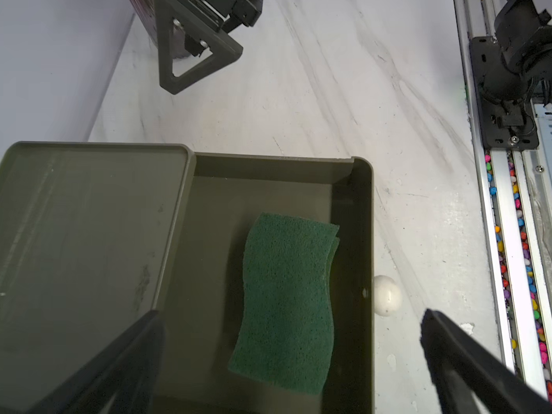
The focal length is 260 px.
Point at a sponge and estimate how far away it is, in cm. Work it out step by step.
Pixel: (285, 338)
Endpoints: (244, 297), (331, 309)
Size in the image = √((331 − 244)² + (309 − 297)²) = 88 px
Physical size ≈ 6.5 cm
Depth = focal length × physical size ÷ size in the image = 260 × 6.5 ÷ 88 = 19.2 cm
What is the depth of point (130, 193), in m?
0.23
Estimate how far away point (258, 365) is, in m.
0.18
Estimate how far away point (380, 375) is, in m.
0.33
